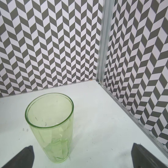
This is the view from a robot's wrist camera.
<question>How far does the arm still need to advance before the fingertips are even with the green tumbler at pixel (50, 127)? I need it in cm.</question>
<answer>4.6 centimeters.</answer>
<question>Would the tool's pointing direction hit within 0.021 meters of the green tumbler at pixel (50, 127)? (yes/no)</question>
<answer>no</answer>
